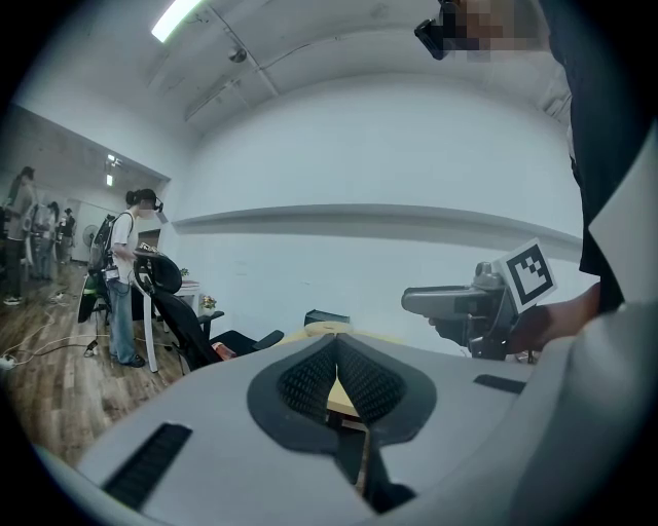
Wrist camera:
The surface at (235, 185) is at a depth of 116.4 cm.
Between the surface at (430, 345) and the surface at (259, 173), the more distant from the lens is the surface at (259, 173).
The surface at (430, 345) and the surface at (474, 255) sit about 64.7 cm from each other.
The depth at the surface at (463, 232) is 83.9 cm.
Out of the surface at (440, 159) and the surface at (294, 136), the one further from the camera is the surface at (294, 136).
The distance between the lens and the surface at (474, 255) is 80.2 cm.
